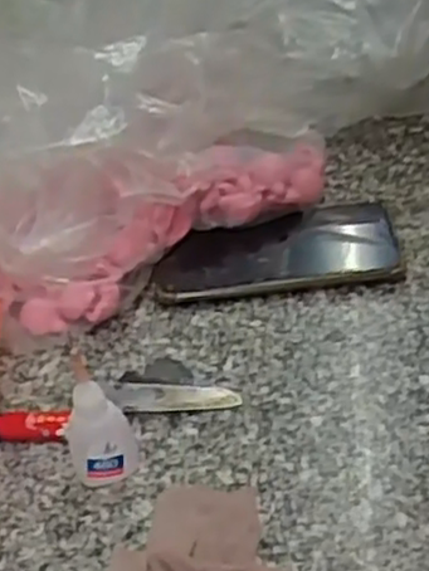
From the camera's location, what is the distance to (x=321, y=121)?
0.672 m

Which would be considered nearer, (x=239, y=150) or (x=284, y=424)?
(x=284, y=424)

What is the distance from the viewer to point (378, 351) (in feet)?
1.738

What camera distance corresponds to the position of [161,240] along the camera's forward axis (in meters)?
0.598

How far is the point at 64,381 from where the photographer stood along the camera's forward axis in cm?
52.9

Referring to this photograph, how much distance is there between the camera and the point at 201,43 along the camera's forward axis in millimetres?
642

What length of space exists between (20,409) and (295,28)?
1.098 feet

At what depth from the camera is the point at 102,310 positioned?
1.827ft

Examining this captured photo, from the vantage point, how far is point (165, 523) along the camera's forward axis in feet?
1.372

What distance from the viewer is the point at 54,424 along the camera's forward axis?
0.493m

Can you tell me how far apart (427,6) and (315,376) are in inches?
11.87

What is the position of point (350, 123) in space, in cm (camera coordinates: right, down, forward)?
(10.6, -12.4, 69.4)

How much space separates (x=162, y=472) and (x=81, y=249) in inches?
6.19

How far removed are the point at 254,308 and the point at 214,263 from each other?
0.223 feet

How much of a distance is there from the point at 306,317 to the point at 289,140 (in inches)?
6.57

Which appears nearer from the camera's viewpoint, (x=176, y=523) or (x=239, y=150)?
(x=176, y=523)

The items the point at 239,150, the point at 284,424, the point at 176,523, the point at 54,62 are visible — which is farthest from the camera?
the point at 239,150

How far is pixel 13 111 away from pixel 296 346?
222 millimetres

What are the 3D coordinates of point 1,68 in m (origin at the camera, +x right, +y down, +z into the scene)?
(-0.129, -0.131, 0.546)

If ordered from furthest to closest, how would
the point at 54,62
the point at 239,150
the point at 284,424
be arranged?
the point at 239,150 > the point at 54,62 > the point at 284,424

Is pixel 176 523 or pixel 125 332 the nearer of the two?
pixel 176 523

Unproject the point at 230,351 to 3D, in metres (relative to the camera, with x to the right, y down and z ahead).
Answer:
(0.010, 0.042, 0.541)

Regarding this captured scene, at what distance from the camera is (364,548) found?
0.423 meters
